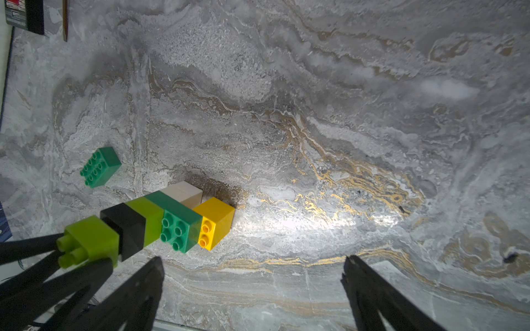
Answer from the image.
Prompt: left or right of the gripper, the lime brick at (89,242)?
Response: Left

Prompt: Should the TCP slide left or right to align with the yellow brick at (216,211)?
Response: Left

Prompt: how much further forward from the gripper tips to the lime brick at (89,242)
Response: 3.5 centimetres

